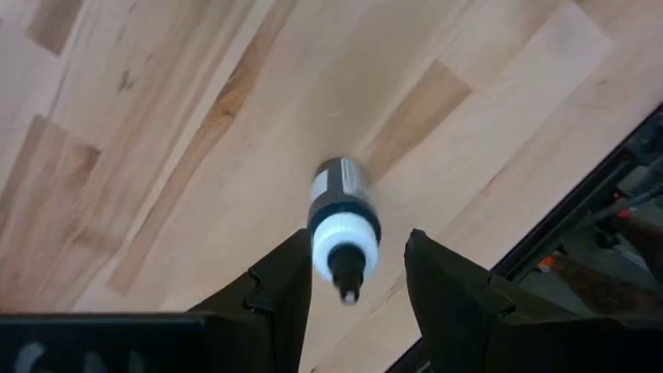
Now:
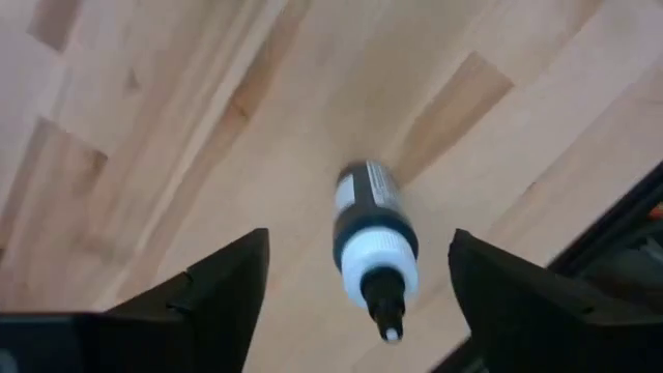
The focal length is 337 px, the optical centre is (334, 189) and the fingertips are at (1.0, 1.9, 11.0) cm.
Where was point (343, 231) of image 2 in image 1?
[315, 214]
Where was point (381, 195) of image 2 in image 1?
[350, 186]
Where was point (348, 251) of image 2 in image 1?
[319, 230]
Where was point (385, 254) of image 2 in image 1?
[350, 234]
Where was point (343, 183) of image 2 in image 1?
[319, 176]
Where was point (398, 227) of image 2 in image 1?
[364, 213]
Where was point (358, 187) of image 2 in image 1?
[331, 178]
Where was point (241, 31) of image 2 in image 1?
[230, 33]
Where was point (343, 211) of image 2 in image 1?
[316, 199]
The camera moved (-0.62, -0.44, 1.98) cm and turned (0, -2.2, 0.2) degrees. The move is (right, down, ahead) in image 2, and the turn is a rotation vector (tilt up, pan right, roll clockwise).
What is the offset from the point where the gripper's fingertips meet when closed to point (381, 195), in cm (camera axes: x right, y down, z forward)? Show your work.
Same point in image 1: (350, 186)
Lens distortion: small
With the camera's turn undone = (350, 186) rotated by (0, 2.2, -0.2) degrees = (363, 186)
Disparity in x = 363 - 381 = -18 px
Pixels from centre = 363 - 334 = 29 px
Depth = (focal length * move right - pixels from centre * move ahead) / disparity = (337 * (-0.62) - 29 * 1.98) / (-18) = (-208.94 - 57.42) / (-18) = -266.36 / (-18) = 14.8 cm
Right of the camera = (x - centre x) * depth / focal length = (381 - 334) * 14.8 / 337 = 2.1 cm
Down from the camera = (y - centre y) * depth / focal length = (195 - 189) * 14.8 / 337 = 0.3 cm
From the fingertips = (right, down, depth) - fingertips = (2.1, 0.3, 14.8) - (1.0, 1.9, 11.0) = (1.1, -1.6, 3.8) cm
Would the fingertips close on that exact spot? no
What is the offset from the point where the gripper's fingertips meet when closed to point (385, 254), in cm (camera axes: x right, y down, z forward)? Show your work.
Same point in image 1: (350, 234)
Lens distortion: small
With the camera's turn undone = (350, 234) rotated by (0, 2.2, -0.2) degrees = (363, 234)
Disparity in x = 363 - 385 = -22 px
Pixels from centre = 363 - 334 = 29 px
Depth = (focal length * move right - pixels from centre * move ahead) / disparity = (337 * (-0.62) - 29 * 1.98) / (-22) = (-208.94 - 57.42) / (-22) = -266.36 / (-22) = 12.1 cm
Right of the camera = (x - centre x) * depth / focal length = (385 - 334) * 12.1 / 337 = 1.8 cm
Down from the camera = (y - centre y) * depth / focal length = (254 - 189) * 12.1 / 337 = 2.3 cm
From the fingertips = (right, down, depth) - fingertips = (1.8, 2.3, 12.1) - (1.0, 1.9, 11.0) = (0.8, 0.4, 1.1) cm
Would the fingertips close on that exact spot? maybe
